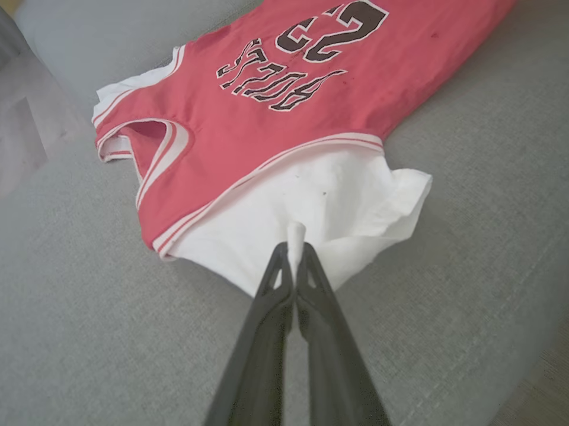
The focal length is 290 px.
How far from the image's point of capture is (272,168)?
187 mm

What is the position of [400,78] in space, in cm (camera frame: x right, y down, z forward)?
(9.2, -10.7, 23.0)

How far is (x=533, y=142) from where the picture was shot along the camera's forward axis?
19.6 cm

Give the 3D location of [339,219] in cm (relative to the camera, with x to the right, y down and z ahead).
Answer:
(2.8, 0.4, 15.0)

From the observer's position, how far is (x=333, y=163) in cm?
17.4

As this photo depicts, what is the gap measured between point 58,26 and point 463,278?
1.295 meters

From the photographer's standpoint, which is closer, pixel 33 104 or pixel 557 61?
pixel 557 61

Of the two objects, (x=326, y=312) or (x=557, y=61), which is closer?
(x=326, y=312)

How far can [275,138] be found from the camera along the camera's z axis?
22.7 cm

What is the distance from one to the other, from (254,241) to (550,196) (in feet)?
0.634

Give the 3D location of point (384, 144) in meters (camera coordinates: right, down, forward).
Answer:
(0.074, -0.051, 0.215)

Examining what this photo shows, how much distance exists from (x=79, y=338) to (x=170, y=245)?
10.3 cm

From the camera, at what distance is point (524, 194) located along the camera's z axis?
182 millimetres

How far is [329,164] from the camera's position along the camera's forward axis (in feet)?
0.566

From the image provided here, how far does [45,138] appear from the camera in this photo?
1.338 metres

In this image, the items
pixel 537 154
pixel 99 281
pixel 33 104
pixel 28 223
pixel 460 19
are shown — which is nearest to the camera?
pixel 537 154

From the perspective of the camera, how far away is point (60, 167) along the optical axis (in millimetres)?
347

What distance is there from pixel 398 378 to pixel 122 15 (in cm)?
88.7

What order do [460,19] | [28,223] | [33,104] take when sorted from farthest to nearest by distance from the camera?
[33,104] > [28,223] > [460,19]

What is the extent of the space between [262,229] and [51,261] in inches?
8.44

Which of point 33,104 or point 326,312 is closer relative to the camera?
point 326,312

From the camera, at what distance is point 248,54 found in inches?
12.61

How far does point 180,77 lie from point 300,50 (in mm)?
142
